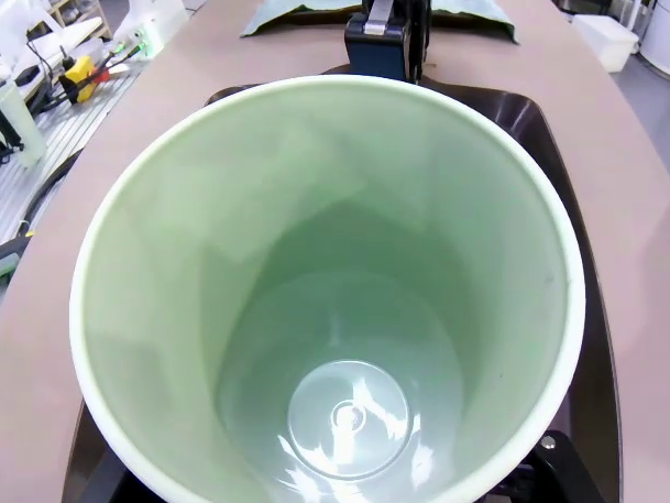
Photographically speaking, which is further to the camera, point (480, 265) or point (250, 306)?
point (250, 306)

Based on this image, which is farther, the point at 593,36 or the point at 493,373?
the point at 593,36

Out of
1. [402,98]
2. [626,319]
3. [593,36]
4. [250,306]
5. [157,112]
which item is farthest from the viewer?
[593,36]

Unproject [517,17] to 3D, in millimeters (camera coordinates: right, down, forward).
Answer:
(263, -342, 466)

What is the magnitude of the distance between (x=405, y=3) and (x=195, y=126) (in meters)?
0.125

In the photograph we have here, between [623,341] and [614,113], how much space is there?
266 mm

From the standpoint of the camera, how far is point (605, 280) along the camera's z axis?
0.747ft

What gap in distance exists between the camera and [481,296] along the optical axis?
10.8 centimetres

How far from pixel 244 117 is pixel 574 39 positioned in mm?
558

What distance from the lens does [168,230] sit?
0.098 m

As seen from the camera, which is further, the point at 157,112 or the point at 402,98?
the point at 157,112

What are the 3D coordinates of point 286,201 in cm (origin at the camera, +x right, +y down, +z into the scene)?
(-1.5, -1.5, 11.8)

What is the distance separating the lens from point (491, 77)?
0.365 meters

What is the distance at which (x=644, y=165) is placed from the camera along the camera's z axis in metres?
0.287

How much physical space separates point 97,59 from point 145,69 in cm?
48.7

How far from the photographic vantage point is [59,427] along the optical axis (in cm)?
19.7

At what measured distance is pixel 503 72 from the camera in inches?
14.66

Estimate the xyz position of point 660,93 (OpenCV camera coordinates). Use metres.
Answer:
(2.133, -1.064, 1.838)

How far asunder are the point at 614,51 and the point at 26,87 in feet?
8.941

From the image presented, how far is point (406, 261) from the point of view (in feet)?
0.427

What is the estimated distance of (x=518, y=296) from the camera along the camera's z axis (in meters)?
0.090

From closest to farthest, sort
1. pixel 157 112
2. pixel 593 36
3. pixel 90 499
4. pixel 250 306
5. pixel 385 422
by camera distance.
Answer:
1. pixel 90 499
2. pixel 250 306
3. pixel 385 422
4. pixel 157 112
5. pixel 593 36

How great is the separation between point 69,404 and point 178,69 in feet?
1.281
